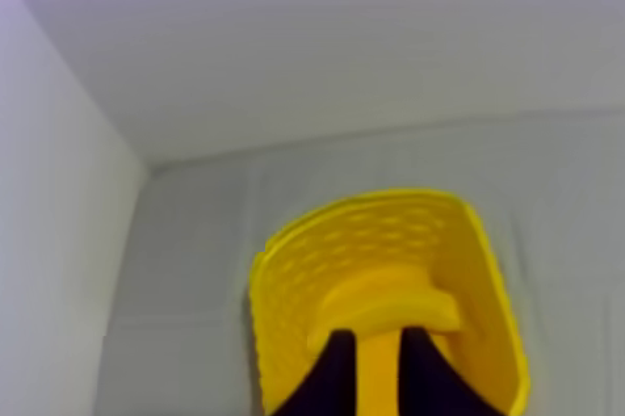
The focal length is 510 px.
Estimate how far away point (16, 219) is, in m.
0.421
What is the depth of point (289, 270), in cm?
44.3
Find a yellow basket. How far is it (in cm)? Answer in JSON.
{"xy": [390, 242], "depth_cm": 47.9}
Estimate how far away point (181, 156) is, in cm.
62.9
